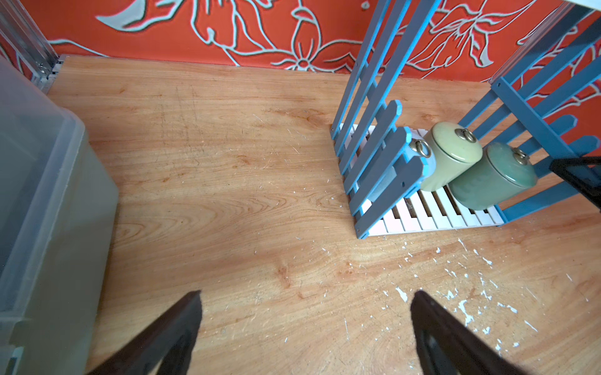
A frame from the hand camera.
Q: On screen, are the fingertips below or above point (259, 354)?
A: In the frame, the fingertips are above point (259, 354).
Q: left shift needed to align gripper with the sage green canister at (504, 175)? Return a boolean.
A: false
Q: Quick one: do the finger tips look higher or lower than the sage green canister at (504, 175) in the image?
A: In the image, the finger tips appear lower than the sage green canister at (504, 175).
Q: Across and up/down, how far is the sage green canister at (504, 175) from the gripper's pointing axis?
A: To center the sage green canister at (504, 175) on the tool axis, the gripper moves 28.8cm to the right and 4.1cm down.
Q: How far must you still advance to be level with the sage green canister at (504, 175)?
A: To be level with the sage green canister at (504, 175), the gripper must still advance 21.2cm.
